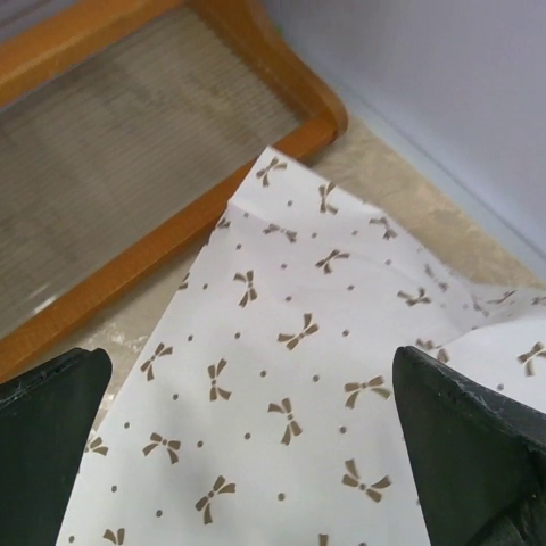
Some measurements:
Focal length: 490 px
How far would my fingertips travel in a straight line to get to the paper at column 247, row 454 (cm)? about 6.7 centimetres
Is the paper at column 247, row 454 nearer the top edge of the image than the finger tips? no
